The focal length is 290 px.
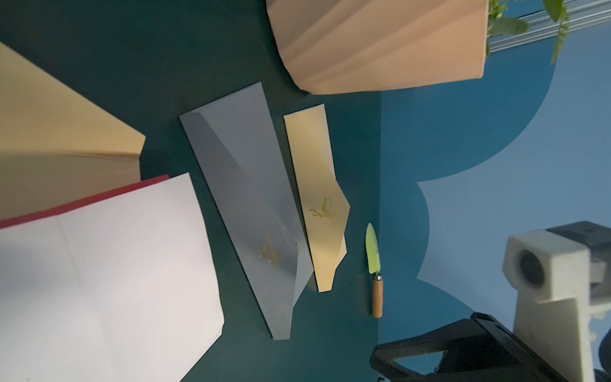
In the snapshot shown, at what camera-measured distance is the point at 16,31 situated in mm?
126

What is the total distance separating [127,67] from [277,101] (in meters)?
0.158

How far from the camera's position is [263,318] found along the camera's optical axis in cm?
27.7

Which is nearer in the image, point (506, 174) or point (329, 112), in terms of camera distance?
point (329, 112)

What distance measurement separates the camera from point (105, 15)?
16.0cm

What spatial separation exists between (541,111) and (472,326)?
0.558m

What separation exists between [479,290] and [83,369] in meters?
0.672

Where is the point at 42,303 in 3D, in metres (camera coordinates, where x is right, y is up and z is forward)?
(-0.125, -0.050, 0.125)

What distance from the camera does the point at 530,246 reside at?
162 millimetres

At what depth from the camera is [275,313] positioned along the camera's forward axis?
0.273 meters

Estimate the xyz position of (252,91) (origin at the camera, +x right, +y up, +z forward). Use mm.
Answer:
(-49, 83, 270)

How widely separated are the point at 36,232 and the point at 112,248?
0.116 feet

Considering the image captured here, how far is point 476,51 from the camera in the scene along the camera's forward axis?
0.243m

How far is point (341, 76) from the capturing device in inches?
11.96

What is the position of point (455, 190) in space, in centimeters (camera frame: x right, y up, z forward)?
(31.6, -0.3, 63.7)

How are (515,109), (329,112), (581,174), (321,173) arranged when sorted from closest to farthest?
(321,173), (329,112), (581,174), (515,109)

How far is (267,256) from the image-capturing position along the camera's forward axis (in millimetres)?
243

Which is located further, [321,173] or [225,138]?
[321,173]

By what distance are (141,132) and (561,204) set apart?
0.689 m

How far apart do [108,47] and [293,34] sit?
6.62 inches

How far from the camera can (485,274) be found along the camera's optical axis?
60.0 centimetres

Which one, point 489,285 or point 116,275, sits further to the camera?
point 489,285

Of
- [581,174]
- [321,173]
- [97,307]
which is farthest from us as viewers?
[581,174]
